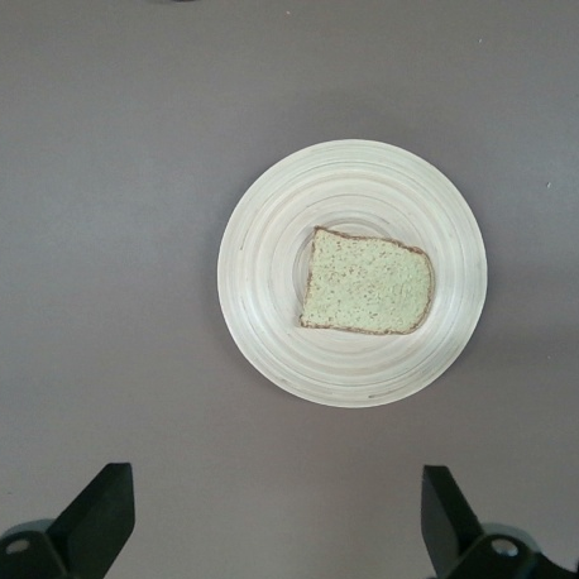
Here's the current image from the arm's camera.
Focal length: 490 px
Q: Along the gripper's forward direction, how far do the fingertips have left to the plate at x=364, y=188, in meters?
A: 0.409 m from the fingertips.
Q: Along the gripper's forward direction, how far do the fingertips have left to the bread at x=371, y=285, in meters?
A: 0.408 m from the fingertips.
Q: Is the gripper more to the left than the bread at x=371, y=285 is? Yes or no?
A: Yes.
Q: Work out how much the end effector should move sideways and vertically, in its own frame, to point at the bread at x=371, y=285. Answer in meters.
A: Shift 0.081 m to the right and 0.054 m up.
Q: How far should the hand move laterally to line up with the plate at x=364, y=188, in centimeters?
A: Maybe 7.3 cm to the right.
